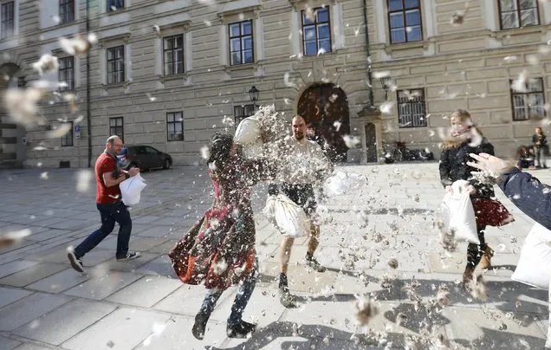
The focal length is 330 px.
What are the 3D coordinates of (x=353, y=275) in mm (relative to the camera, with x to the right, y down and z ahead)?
(891, 1147, 3790)

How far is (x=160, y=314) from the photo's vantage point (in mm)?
3087

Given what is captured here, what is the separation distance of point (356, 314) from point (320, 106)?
1527 centimetres

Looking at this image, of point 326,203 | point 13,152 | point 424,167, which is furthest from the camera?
point 13,152

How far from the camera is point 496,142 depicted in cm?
1475

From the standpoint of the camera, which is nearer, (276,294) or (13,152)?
(276,294)

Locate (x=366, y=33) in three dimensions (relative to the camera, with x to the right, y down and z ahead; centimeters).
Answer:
(438, -679, 1600)

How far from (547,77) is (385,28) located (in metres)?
7.11

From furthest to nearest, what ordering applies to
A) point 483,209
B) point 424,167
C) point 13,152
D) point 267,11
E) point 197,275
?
point 13,152, point 267,11, point 424,167, point 483,209, point 197,275

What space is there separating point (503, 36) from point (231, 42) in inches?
513

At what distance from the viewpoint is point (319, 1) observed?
54.5 ft

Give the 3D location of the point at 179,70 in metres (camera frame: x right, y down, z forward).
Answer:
(-5.66, -6.18, 19.73)

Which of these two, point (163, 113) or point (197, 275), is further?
point (163, 113)

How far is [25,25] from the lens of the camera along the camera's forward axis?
76.7 ft

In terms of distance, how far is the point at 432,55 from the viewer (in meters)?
15.3

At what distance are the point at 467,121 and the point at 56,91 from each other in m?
27.7

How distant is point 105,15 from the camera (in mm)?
21220

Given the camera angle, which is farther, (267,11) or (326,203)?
(267,11)

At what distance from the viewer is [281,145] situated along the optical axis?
147 inches

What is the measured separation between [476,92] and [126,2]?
65.8 ft

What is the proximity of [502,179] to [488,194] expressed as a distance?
61.9 inches

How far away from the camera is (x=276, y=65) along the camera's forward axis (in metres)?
17.4

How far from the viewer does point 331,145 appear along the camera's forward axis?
18.0 metres
